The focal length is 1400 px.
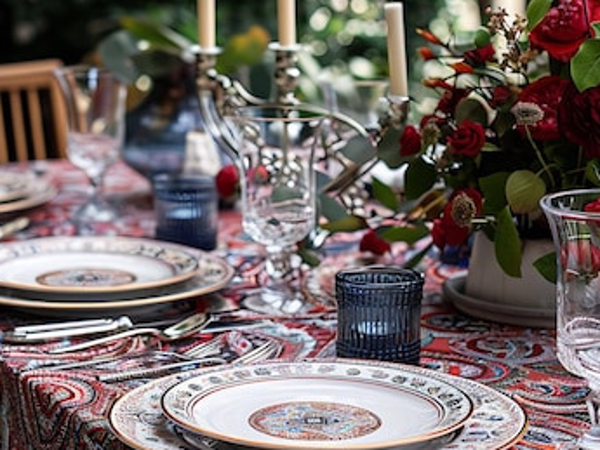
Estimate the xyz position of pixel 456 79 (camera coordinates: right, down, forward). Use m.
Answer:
(0.15, -0.14, 1.36)

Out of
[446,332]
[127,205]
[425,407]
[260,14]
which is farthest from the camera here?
[260,14]

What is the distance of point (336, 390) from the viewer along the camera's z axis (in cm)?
109

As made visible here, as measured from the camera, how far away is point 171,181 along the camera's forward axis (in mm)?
1748

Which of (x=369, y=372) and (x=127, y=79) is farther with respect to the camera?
(x=127, y=79)

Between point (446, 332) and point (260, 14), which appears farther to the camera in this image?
point (260, 14)

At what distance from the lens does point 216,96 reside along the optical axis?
1740mm

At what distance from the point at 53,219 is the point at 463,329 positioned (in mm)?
710

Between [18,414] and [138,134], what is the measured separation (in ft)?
2.67

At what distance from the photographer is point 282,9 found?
159 centimetres

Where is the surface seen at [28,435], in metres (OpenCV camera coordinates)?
(-0.23, 0.18, 1.20)

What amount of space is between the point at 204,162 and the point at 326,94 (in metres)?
0.19

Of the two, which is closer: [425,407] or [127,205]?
[425,407]

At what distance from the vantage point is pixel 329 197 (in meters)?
1.60

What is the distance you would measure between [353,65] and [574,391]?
9.68ft

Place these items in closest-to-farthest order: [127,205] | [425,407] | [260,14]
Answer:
[425,407] < [127,205] < [260,14]

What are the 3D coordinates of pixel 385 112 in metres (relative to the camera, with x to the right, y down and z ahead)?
(0.09, -0.12, 1.49)

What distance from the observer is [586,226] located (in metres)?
0.98

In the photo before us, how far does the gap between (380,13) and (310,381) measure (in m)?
3.06

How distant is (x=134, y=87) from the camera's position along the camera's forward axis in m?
2.00

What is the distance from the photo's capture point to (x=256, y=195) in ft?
4.68

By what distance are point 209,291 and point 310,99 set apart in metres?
2.05

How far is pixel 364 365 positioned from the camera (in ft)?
3.70
